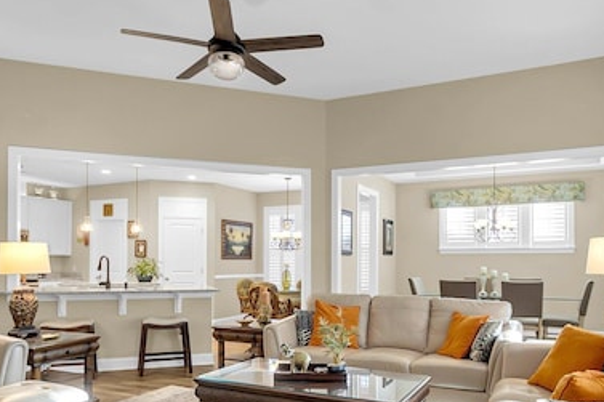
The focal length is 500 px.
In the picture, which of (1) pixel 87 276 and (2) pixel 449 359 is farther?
(1) pixel 87 276

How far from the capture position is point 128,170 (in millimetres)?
8075

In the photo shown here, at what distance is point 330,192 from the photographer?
5839 mm

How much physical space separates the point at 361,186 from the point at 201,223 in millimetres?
3260

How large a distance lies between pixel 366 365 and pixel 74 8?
3.51 meters

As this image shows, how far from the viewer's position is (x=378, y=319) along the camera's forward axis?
14.8ft

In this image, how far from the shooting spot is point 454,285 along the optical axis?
247 inches

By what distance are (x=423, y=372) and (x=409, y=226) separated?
5.48m

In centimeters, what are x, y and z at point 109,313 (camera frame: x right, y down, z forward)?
(-208, 123, 540)

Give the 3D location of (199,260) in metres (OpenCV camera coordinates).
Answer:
(-1.89, 1.11, 9.25)

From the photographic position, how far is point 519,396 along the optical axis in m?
2.77

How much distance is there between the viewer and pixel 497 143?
512 centimetres

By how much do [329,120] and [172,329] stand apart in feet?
9.76

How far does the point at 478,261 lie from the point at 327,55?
5.18 meters

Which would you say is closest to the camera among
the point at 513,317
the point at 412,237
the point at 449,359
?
the point at 449,359

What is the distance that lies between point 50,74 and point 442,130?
3951 mm

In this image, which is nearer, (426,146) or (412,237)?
(426,146)

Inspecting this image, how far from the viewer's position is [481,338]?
3819 millimetres

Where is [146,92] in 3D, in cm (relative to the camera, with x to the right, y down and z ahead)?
(-161, -111, 539)

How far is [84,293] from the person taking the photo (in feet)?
17.2

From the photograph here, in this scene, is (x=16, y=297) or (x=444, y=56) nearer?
(x=16, y=297)

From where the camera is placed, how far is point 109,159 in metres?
5.21

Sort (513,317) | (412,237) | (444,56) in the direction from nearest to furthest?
(444,56), (513,317), (412,237)
